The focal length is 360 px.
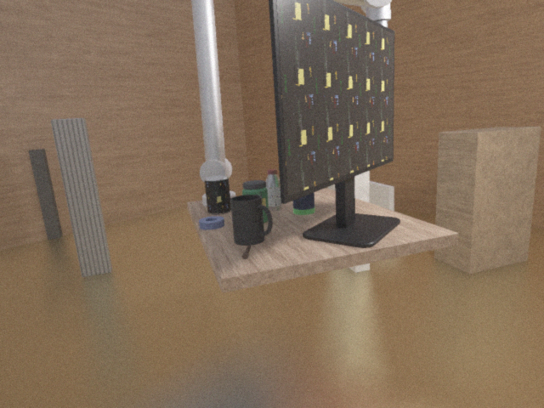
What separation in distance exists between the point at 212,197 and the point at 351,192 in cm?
42.7

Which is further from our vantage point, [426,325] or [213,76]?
[426,325]

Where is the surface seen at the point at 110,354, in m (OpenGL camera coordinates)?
(-0.681, -0.634, -1.504)

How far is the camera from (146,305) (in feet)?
6.23

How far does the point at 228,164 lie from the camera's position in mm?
1208

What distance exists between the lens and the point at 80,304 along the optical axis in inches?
77.11

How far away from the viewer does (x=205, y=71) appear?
1101 millimetres

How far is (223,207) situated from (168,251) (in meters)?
1.80

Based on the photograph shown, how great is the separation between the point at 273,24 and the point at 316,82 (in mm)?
146

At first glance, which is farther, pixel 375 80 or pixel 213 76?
pixel 213 76

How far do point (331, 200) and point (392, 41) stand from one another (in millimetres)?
493

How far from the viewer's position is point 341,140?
749mm

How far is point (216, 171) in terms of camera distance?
115.6 centimetres

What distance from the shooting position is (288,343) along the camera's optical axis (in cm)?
149.2

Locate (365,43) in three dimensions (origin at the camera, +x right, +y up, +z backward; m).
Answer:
(0.212, 0.364, -0.809)

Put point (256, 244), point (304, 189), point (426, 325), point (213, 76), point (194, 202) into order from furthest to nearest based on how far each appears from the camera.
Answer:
point (426, 325) > point (194, 202) > point (213, 76) > point (256, 244) > point (304, 189)

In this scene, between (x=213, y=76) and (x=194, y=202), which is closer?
(x=213, y=76)

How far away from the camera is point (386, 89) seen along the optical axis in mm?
944

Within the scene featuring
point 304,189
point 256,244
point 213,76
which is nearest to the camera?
point 304,189

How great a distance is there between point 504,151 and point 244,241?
1756 millimetres

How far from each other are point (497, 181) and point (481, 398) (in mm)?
1215

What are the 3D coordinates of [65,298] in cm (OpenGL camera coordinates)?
(-118.3, -54.4, -204.2)

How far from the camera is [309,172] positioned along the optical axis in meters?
0.65
